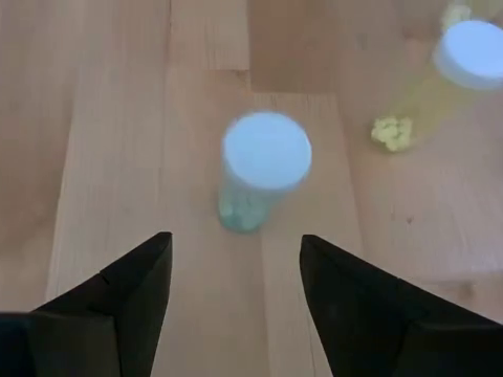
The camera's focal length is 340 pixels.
Using the gripper's own axes, the move from the fingertips to the greenish bottle seen at [263, 173] is 1 centimeter right, 3 centimeters up and 0 centimeters back.
